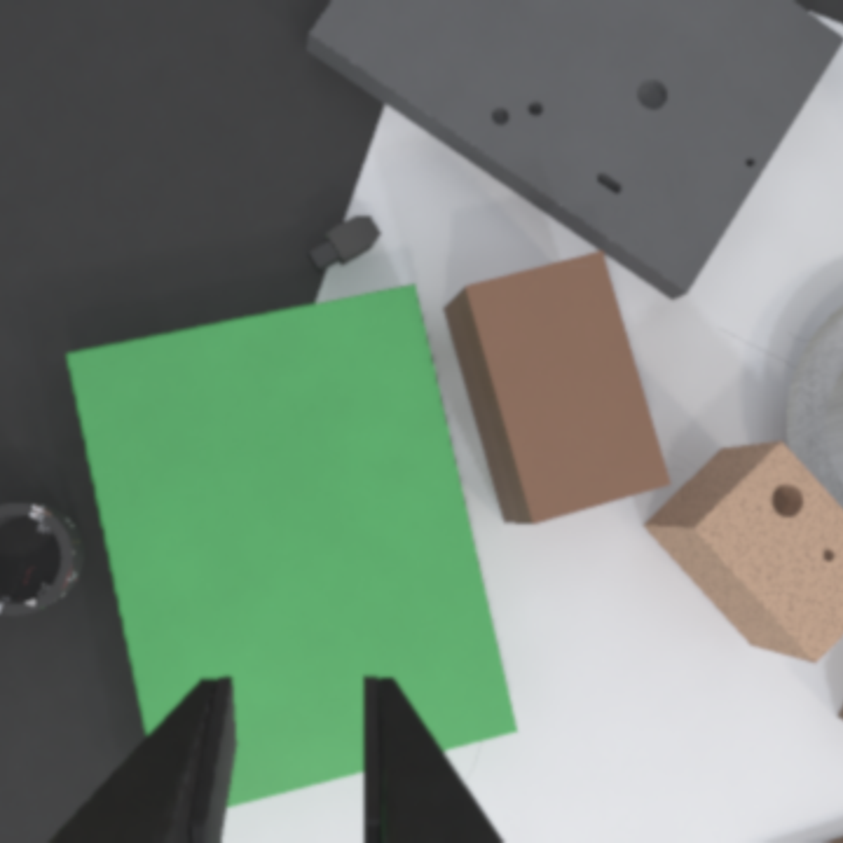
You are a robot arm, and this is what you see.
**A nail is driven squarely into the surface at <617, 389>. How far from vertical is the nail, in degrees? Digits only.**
0

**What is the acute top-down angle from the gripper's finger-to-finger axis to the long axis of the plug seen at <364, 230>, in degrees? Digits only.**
32

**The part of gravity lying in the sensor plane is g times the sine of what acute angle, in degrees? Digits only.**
11

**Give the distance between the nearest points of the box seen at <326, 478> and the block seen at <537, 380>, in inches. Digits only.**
0.6

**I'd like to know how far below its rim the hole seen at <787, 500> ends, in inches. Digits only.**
0.6

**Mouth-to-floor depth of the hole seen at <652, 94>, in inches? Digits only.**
0.2

